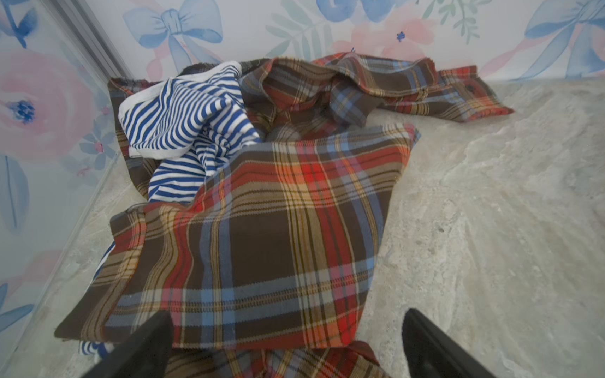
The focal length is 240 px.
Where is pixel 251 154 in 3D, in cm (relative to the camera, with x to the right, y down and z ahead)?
(-4.1, -2.5, 18.4)

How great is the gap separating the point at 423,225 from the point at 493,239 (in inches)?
2.57

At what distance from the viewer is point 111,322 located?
15.7cm

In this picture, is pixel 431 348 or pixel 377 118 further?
pixel 377 118

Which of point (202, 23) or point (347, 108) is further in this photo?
point (202, 23)

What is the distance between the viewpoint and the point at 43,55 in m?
0.273

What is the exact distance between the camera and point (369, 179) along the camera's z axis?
199 mm

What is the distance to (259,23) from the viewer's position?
0.331m

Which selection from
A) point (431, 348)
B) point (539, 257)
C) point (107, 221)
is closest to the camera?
point (431, 348)

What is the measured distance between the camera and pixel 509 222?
10.32 inches

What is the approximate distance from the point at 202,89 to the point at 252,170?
0.134 m

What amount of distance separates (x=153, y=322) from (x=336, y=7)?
376 millimetres

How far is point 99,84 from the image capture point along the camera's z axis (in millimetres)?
349

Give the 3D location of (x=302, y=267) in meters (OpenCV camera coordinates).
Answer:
(-0.001, 0.049, 0.162)

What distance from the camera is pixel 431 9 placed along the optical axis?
0.325 metres

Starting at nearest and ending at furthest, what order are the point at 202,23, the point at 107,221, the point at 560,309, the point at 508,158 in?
the point at 560,309, the point at 107,221, the point at 508,158, the point at 202,23

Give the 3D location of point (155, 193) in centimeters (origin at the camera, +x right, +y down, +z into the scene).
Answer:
(-14.8, 0.5, 22.9)

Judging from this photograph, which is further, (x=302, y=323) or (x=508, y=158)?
(x=508, y=158)

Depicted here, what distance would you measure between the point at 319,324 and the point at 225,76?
0.264 metres

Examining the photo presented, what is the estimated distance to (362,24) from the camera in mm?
337

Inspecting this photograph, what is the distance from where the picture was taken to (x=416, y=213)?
0.271 meters

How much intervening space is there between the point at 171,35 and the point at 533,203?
504 millimetres

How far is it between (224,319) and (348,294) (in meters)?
0.082
